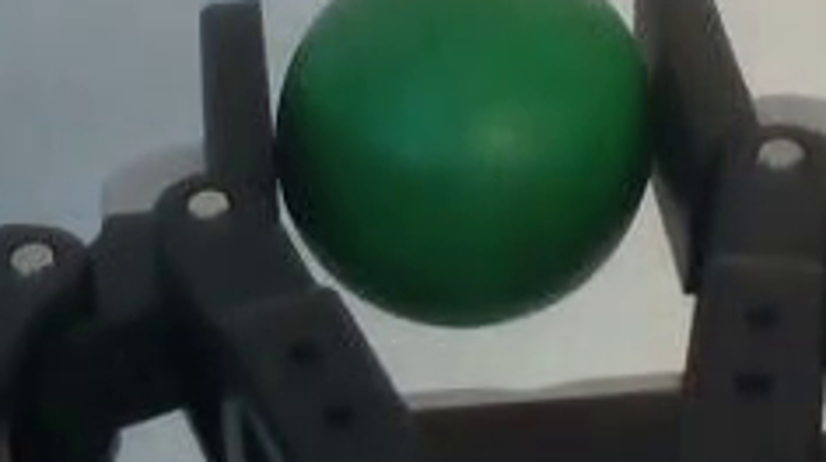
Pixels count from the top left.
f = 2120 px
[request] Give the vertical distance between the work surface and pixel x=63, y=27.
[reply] 0 millimetres.
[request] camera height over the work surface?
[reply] 327 millimetres.
